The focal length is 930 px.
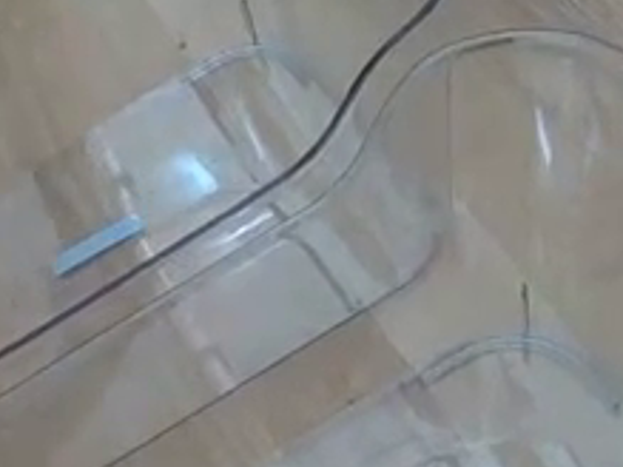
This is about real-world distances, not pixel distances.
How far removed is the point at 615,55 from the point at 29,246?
22.7 centimetres

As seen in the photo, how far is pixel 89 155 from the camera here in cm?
38.5

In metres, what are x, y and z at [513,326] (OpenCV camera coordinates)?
(0.061, 0.029, 0.296)

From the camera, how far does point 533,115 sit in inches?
13.59

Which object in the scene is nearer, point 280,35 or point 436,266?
point 436,266

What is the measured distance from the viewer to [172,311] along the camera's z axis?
32.7 centimetres

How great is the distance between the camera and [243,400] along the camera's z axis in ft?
0.981

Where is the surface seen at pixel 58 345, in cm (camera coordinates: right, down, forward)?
(-9.3, 4.1, 32.8)

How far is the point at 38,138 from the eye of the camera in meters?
0.399

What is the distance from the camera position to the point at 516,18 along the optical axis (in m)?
0.376

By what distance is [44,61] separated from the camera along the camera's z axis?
0.431 m

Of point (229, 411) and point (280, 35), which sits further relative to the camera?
point (280, 35)

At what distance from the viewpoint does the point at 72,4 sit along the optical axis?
452mm

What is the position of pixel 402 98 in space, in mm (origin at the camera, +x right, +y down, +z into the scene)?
(32, -50, 364)

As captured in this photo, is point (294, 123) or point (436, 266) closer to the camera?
point (436, 266)

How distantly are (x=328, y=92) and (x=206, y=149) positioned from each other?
0.172 ft

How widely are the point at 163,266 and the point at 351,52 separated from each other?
0.117 meters

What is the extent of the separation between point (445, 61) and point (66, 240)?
16.0 cm

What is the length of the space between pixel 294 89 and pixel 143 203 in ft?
0.247

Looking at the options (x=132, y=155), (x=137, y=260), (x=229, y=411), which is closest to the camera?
(x=229, y=411)

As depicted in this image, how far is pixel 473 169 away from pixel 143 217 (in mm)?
122

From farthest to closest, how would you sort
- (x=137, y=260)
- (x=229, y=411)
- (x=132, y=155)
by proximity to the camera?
1. (x=132, y=155)
2. (x=137, y=260)
3. (x=229, y=411)

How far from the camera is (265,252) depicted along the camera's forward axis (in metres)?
0.334
